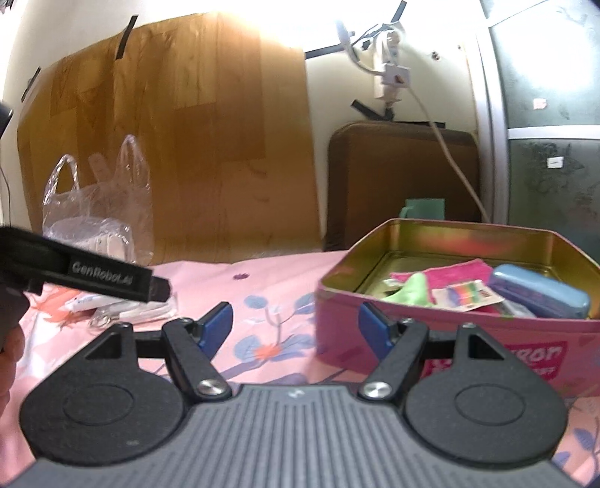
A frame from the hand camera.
- the surface at <82, 280> distance to camera (centimetres): 9.6
- depth offset the surface at <438, 118> relative to the tin seen at <342, 328> (centimetres): 31.9
- nearer the camera, the surface at <182, 111> or the surface at <393, 289>: surface at <393, 289>
- Euclidean the surface at <156, 41>–the tin seen at <342, 328> (centimetres): 63.2
- the surface at <368, 144> camera depth (centimetres): 49.8
- depth of the surface at <459, 264> (centimetres): 37.7
- the surface at <459, 264> to the surface at <393, 289> dist (centimetres): 14.1
- the surface at <182, 111> to the surface at <368, 144> straight line (centimetres): 37.0
